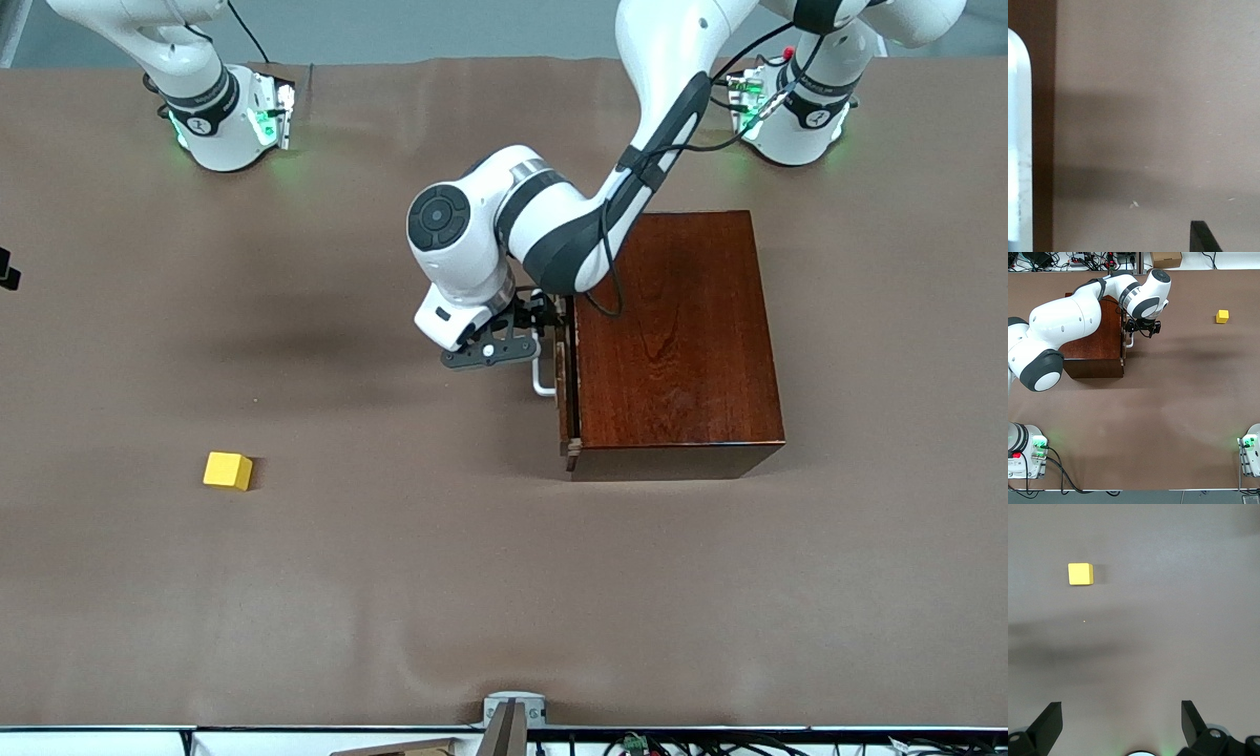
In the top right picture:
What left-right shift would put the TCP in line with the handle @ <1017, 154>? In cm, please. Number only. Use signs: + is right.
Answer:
-3.5
